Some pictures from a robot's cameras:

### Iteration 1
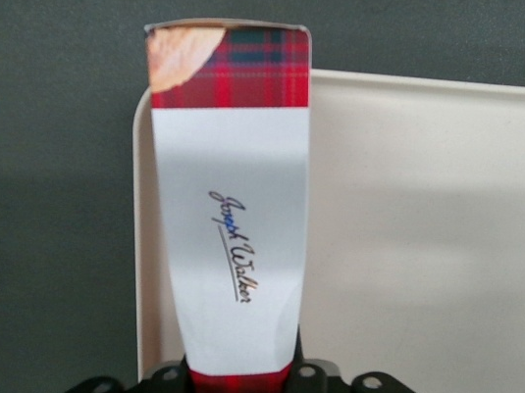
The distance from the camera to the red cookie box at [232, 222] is 10.4 centimeters.

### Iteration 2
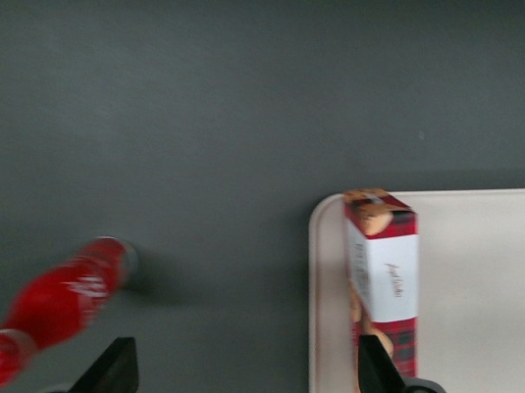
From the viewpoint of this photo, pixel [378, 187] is 39.2 centimeters away.
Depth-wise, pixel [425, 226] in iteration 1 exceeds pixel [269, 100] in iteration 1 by 10.6 centimeters.
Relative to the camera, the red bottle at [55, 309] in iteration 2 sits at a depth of 26.3 centimeters.
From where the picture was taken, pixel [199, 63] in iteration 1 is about 9.2 centimeters away.
